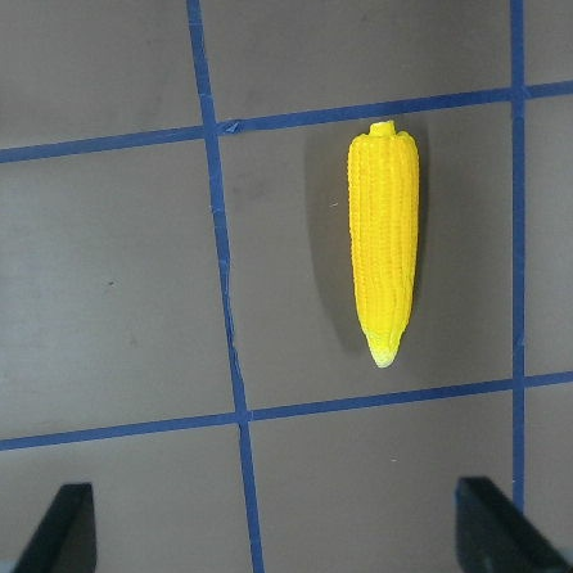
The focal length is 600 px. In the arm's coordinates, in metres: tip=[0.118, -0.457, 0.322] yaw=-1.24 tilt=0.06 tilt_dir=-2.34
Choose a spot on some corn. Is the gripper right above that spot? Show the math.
Corn: pixel (383, 156)
Going straight down, the gripper lands at: (233, 286)
Gap right in the picture ≈ 0.106 m
Gap up in the picture ≈ 0.099 m
Picture right, in the arm's axes = (cos(yaw), sin(yaw)) = (cos(-1.24), sin(-1.24)) = (0.325, -0.946)
Picture up, in the arm's axes = (-sin(yaw), cos(yaw)) = (0.946, 0.325)
Move = gap right × picture right + gap up × picture up = 0.106 × (0.325, -0.946) + 0.099 × (0.946, 0.325) = (0.128, -0.068) m
Goal = tip + move = (0.118, -0.457) + (0.128, -0.068) = (0.246, -0.525) m
Length of the move = √(0.128² + (-0.068)²) = 0.145 m
Lined up (within 0.02 m)? 0.145 ≥ 0.02, so no
